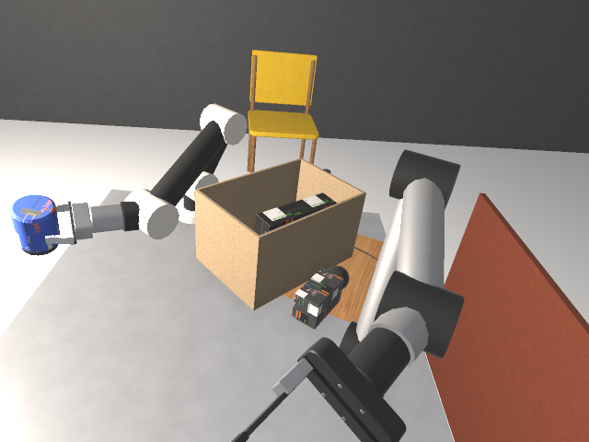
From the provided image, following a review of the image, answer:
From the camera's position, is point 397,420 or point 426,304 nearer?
point 397,420

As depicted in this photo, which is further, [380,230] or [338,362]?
[380,230]

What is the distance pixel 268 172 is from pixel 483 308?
2.741 ft

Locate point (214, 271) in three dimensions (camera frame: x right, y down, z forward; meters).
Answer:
(-0.213, 0.135, 1.143)

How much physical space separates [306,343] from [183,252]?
458 millimetres

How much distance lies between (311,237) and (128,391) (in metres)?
0.532

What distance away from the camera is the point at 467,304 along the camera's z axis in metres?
1.518

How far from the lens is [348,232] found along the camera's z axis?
3.948 ft

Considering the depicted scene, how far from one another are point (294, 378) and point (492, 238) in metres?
1.137

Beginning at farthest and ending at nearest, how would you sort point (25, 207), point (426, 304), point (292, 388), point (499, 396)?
point (499, 396) > point (25, 207) > point (426, 304) > point (292, 388)

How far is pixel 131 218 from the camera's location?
105.8 centimetres

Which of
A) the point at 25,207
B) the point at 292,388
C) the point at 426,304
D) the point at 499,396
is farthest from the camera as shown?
the point at 499,396

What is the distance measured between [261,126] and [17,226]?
1.880 metres

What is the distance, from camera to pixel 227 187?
45.41 inches

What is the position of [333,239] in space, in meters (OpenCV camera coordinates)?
(0.107, 0.052, 1.165)

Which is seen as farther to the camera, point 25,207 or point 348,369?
point 25,207

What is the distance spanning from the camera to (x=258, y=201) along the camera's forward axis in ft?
4.148

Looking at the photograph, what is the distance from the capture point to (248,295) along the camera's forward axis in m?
1.047

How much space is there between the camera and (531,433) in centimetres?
111.0

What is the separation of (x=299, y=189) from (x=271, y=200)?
0.112 meters

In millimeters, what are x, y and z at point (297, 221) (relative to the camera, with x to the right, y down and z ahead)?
(8, 1, 1010)

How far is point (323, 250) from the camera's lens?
115.3 centimetres

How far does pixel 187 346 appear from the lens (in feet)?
3.085
